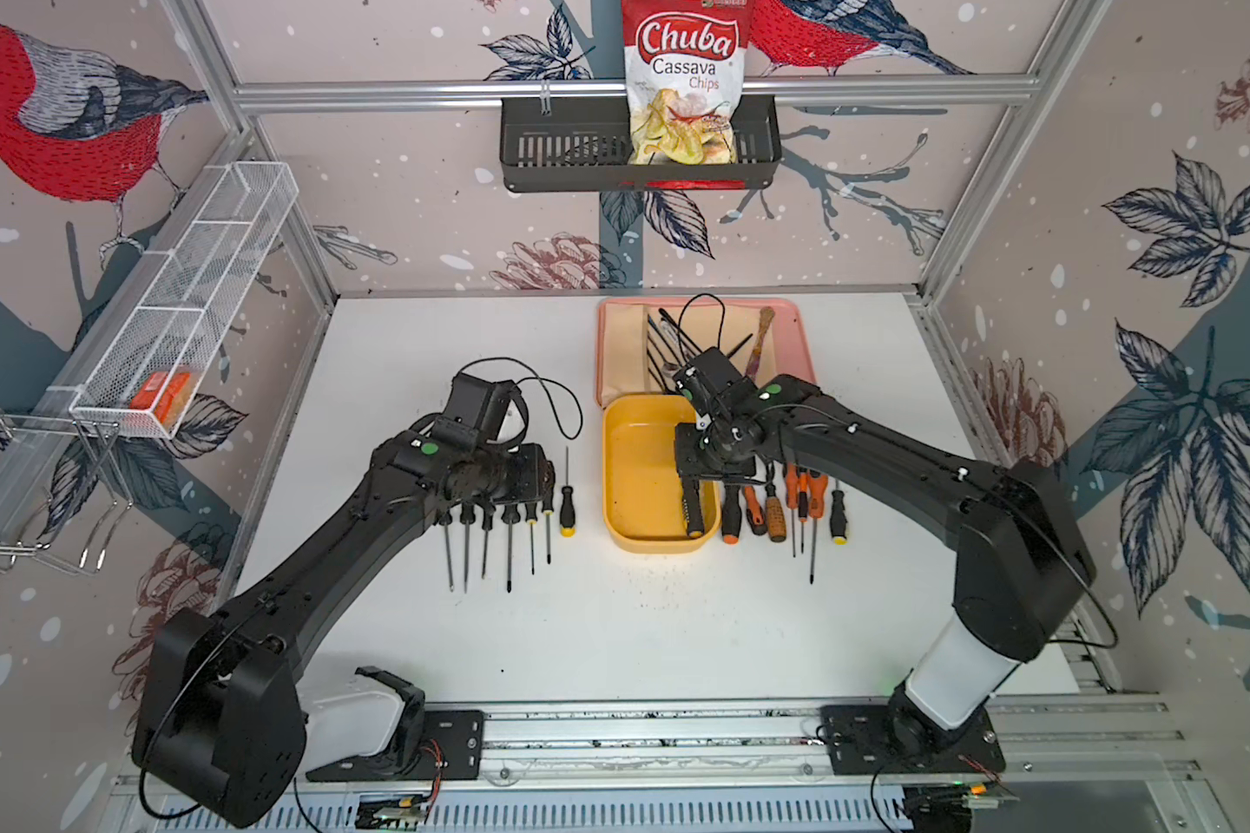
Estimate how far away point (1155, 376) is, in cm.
77.7
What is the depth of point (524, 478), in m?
0.74
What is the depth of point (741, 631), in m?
0.83
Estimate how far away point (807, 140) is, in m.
1.06
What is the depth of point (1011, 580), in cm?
44.9
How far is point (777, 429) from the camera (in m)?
0.61
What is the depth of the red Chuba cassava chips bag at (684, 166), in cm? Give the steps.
Endpoints: (633, 166), (734, 167)
Actual span ≈ 14.3 cm
Span in pixels = √((734 - 633)² + (167 - 166)²) = 101 px
Focal length ≈ 630 px
Distance = focal length × actual span / span in pixels = 630 × 14.3 / 101 = 89.2 cm
